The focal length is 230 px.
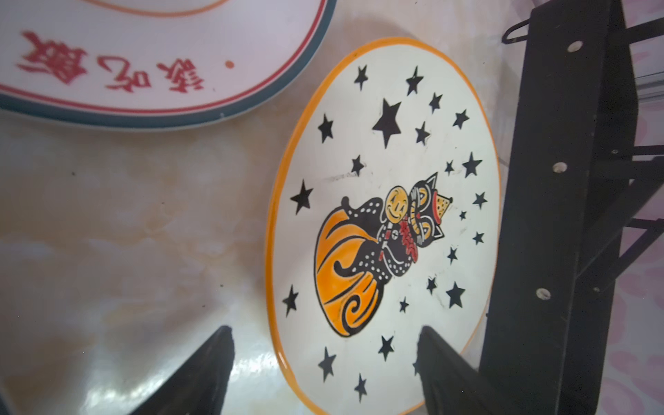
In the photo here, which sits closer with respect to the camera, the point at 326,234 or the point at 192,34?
the point at 192,34

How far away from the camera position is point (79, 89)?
0.229ft

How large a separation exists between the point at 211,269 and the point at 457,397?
10.1 cm

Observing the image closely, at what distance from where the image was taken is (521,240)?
206mm

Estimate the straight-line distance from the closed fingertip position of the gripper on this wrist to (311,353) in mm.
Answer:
29

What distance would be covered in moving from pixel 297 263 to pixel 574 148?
237 millimetres

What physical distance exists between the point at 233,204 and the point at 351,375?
11.4 centimetres

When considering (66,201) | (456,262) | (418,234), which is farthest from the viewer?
(456,262)

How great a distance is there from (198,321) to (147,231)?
4.3cm

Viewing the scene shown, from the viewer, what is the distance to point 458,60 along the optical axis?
0.661 ft

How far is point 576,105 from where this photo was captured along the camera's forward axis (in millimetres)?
189

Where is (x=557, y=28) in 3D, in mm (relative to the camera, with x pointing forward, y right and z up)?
(207, 209, 149)

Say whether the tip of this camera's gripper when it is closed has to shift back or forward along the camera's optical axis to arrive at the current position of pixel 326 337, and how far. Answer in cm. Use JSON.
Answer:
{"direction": "forward", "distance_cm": 3.2}

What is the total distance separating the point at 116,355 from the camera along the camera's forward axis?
0.09 metres

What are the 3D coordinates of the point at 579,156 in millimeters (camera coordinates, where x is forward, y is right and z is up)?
(183, 202, 38)

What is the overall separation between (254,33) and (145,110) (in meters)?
0.06

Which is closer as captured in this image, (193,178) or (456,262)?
(193,178)

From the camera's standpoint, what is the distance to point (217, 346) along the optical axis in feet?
0.27

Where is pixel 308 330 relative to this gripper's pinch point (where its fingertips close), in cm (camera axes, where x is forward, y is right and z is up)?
(2.3, -0.7, -0.7)

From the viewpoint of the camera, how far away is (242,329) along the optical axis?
11.6cm

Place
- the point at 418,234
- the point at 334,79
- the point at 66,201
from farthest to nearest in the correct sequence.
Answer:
the point at 418,234, the point at 334,79, the point at 66,201

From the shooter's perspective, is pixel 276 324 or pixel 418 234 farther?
pixel 418 234

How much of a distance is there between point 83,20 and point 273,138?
7.1 centimetres

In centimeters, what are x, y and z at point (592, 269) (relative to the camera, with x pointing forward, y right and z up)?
(34.9, 40.5, -8.7)

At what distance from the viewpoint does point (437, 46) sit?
185mm

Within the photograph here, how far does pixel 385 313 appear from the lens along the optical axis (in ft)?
0.52

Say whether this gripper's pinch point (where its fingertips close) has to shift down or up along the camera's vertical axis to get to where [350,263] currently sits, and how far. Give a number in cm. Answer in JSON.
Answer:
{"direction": "up", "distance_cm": 2.0}
